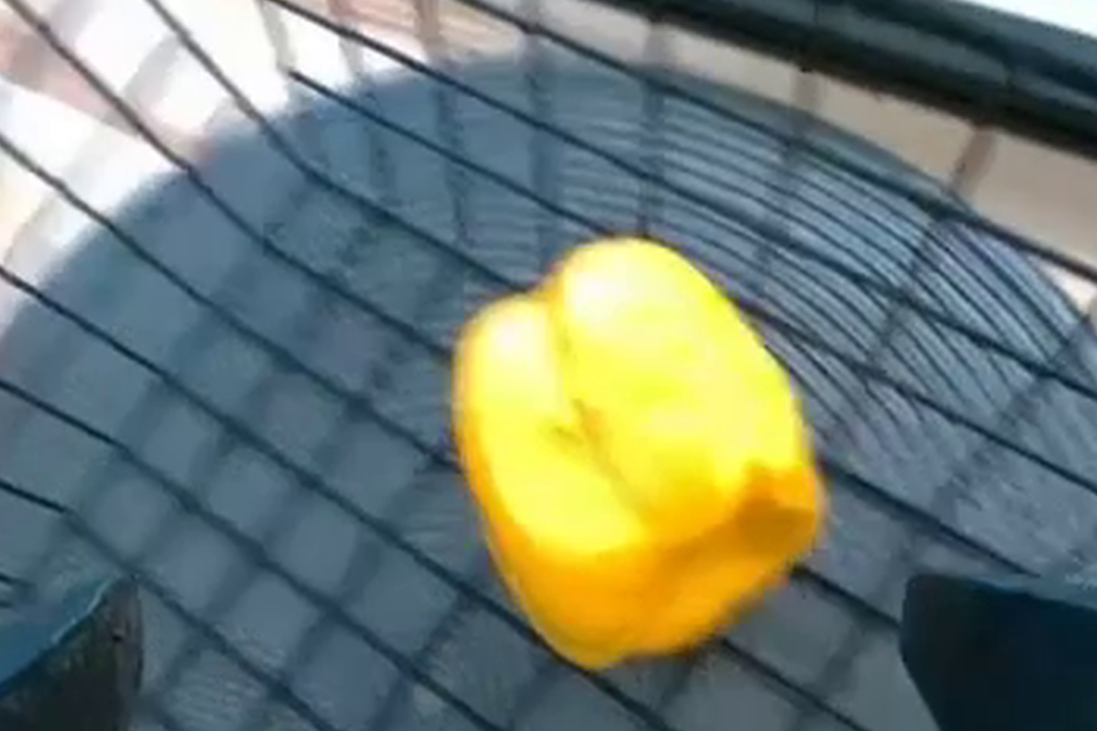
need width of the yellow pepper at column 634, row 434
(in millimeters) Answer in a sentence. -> Side to side, the width of the yellow pepper at column 634, row 434 is about 68 millimeters.
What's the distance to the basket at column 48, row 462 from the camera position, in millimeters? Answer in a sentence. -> The basket at column 48, row 462 lies at roughly 315 millimeters from the camera.
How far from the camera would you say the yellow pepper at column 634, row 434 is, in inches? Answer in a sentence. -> In this image, the depth of the yellow pepper at column 634, row 434 is roughly 7.7 inches.
